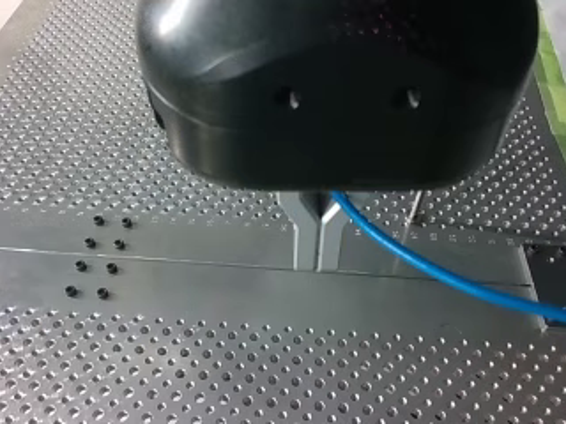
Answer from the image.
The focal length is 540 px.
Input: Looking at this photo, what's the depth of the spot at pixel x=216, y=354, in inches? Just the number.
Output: 18.6
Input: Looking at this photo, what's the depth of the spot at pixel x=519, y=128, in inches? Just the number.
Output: 27.6
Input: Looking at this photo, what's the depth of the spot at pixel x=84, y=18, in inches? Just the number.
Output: 33.7
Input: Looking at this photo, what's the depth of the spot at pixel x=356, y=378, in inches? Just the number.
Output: 18.2
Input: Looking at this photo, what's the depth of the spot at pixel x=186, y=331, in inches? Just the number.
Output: 19.2
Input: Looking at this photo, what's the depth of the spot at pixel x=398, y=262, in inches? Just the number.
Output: 21.6
